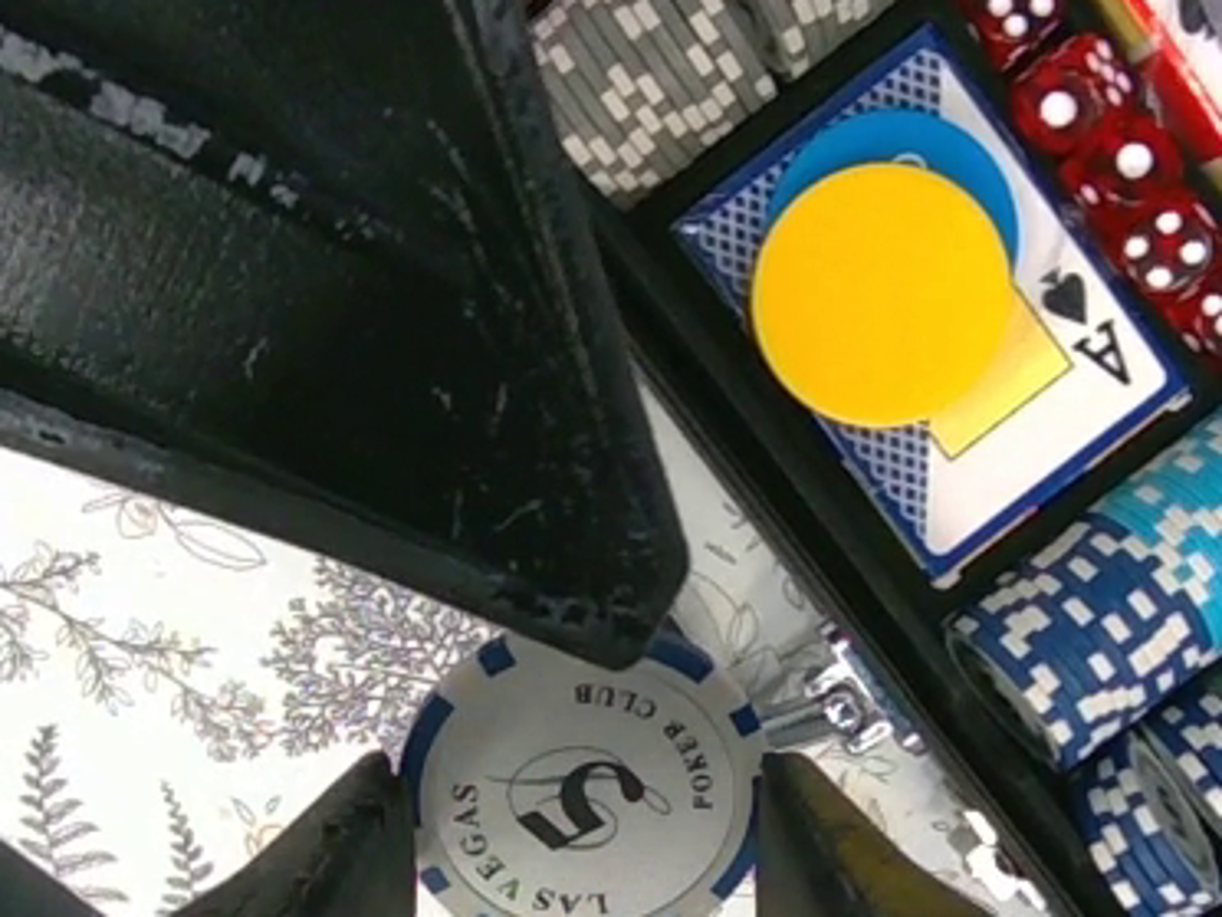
depth at the white-and-blue poker chip at pixel (583, 770):
14.8cm.
the yellow disc at pixel (882, 277) width (real):
4.9cm.
the yellow disc at pixel (882, 277) distance from the white-and-blue poker chip at pixel (583, 770):
15.8cm.
